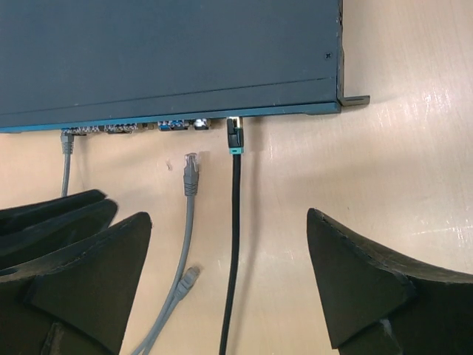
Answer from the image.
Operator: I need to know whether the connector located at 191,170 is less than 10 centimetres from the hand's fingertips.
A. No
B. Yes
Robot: A.
